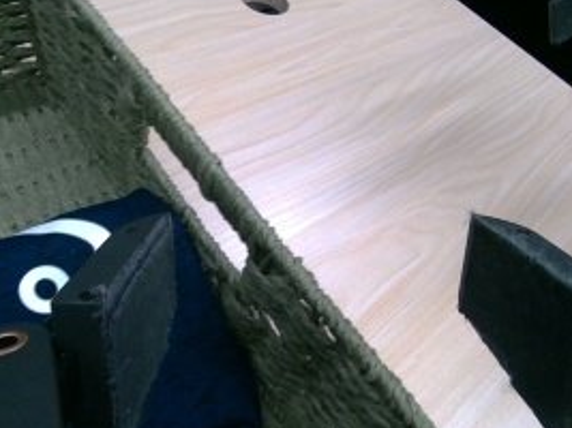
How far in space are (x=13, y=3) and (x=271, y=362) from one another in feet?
0.858

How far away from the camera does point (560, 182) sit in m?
0.418

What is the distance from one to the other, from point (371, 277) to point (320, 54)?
231 millimetres

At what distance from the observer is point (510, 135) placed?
43.9cm

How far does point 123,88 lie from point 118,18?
234 mm

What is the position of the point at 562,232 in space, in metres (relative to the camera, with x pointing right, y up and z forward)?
(0.226, -0.015, 0.382)

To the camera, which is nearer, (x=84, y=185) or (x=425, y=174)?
(x=84, y=185)

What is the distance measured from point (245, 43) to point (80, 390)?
0.390 metres

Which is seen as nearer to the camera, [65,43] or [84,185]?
[65,43]

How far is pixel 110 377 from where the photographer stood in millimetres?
68

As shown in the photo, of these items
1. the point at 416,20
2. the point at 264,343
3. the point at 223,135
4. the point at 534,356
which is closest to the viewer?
the point at 534,356

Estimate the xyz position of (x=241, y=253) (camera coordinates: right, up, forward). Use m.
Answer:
(-0.028, -0.025, 0.292)

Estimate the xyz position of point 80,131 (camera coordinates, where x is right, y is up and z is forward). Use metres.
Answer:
(-0.136, 0.055, 0.306)

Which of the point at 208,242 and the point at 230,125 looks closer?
the point at 208,242

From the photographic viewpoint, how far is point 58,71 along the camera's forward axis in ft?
0.921

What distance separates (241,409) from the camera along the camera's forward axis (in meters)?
0.189

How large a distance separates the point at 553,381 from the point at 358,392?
8.6cm

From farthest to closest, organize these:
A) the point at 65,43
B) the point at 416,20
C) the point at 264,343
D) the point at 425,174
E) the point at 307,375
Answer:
the point at 416,20 > the point at 425,174 > the point at 65,43 > the point at 264,343 > the point at 307,375

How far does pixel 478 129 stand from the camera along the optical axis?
1.419 feet

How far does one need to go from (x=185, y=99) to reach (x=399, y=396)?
0.282 meters

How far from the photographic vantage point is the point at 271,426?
23.3cm

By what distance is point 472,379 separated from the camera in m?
0.284

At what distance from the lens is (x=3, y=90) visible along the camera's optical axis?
310mm
